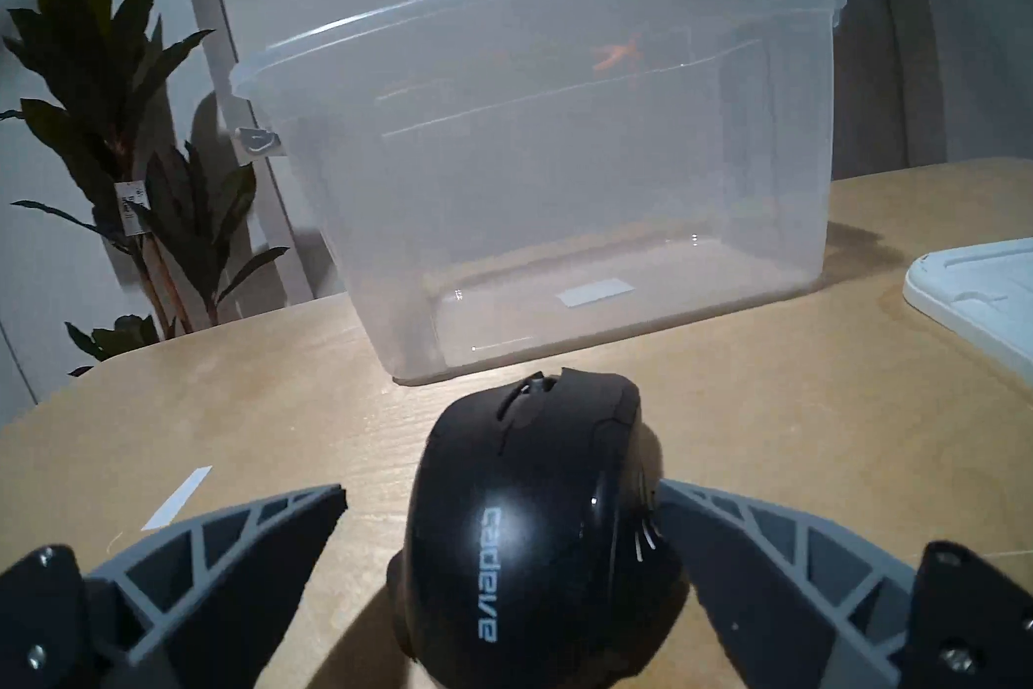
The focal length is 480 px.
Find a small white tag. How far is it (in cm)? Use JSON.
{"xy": [612, 286], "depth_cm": 23.3}
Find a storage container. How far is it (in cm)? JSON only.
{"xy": [585, 154], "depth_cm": 20.2}
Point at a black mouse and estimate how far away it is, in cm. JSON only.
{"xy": [537, 586], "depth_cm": 8.4}
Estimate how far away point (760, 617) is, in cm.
7.2
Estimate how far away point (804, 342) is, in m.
0.196
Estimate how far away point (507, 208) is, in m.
0.211
